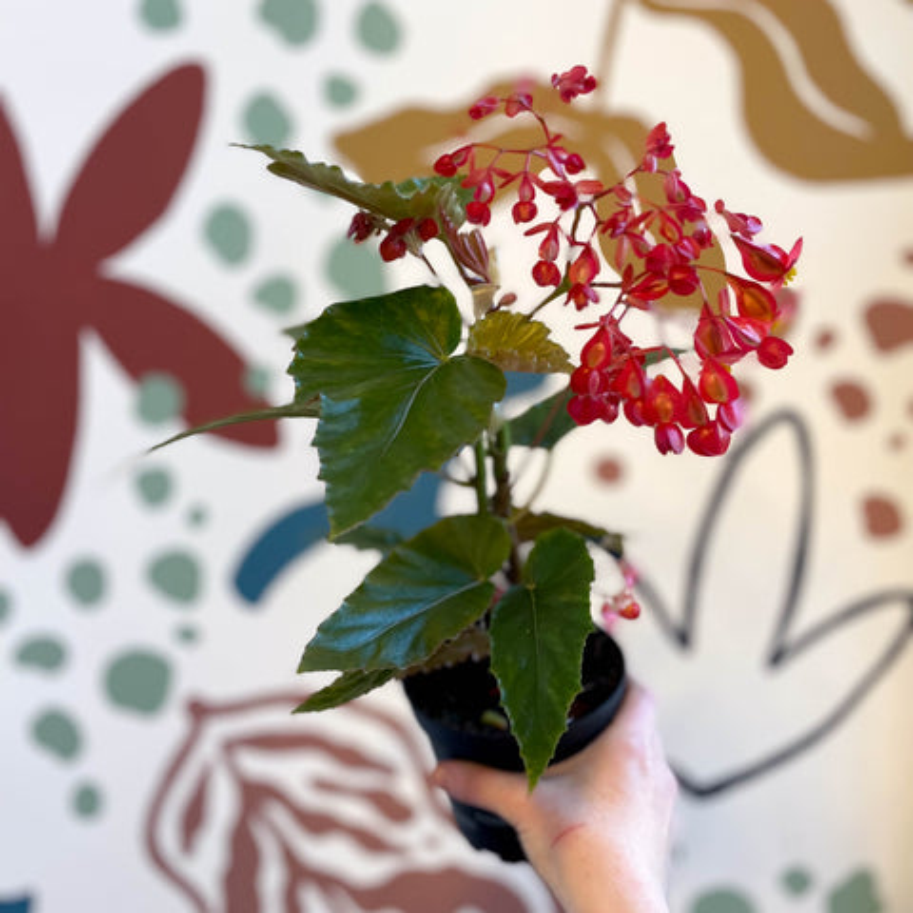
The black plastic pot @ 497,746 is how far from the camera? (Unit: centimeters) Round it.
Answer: Maybe 70 centimeters.
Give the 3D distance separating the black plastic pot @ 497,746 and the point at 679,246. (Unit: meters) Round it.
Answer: About 0.28 meters, straight-line.
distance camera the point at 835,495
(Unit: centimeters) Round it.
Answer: Roughly 101 centimeters.
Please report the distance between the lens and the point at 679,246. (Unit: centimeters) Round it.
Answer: 57 centimeters, roughly.
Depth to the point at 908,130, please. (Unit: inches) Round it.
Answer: Close to 38 inches.
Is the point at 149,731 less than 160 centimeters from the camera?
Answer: yes
